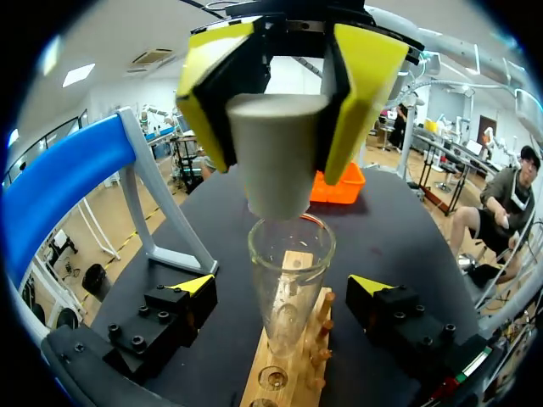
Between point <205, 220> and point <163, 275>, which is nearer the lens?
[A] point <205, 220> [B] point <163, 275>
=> B
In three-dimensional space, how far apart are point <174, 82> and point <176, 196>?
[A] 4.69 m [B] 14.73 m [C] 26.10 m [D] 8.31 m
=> A
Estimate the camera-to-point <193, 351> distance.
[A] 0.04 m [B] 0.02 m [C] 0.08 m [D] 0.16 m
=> D
